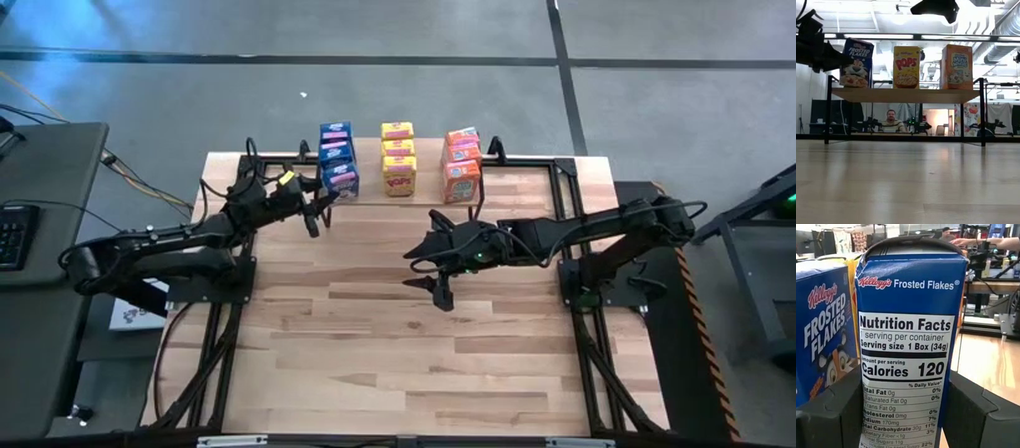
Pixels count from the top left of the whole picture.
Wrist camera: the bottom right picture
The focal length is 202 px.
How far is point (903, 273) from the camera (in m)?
0.066
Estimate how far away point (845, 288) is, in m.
0.128
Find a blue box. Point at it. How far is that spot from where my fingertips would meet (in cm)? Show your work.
Where the fingertips would meet: pixel (902, 372), depth ≈ 11.0 cm
Blue box: pixel (907, 348), depth ≈ 7.4 cm
Forward = object depth − fingertip depth = 7.4 − 11.0 = -3.6 cm
Right of the fingertips ≈ -0.1 cm
Down from the fingertips ≈ -1.5 cm
Straight-line distance = √(forward² + right² + down²) = √((-3.6)² + (-0.1)² + (-1.5)²) = 3.9 cm
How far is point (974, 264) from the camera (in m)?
1.606
